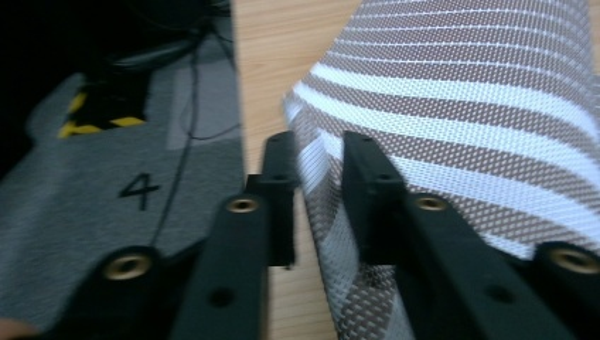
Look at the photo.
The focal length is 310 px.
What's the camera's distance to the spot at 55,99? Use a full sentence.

The image puts the spot at 55,99 at a depth of 1.366 m.

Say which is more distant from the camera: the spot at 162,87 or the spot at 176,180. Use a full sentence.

Of the spot at 162,87 and the spot at 176,180, the one with the larger depth is the spot at 162,87.

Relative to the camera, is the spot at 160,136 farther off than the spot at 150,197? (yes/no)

yes

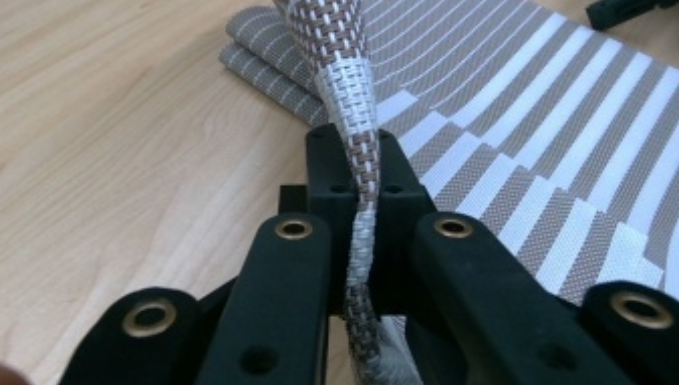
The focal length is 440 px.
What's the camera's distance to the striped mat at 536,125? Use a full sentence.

The image puts the striped mat at 536,125 at a depth of 0.296 m.

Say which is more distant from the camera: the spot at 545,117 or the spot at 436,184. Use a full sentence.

Of the spot at 545,117 and the spot at 436,184, the one with the larger depth is the spot at 545,117.

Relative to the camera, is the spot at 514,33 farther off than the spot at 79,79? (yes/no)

yes

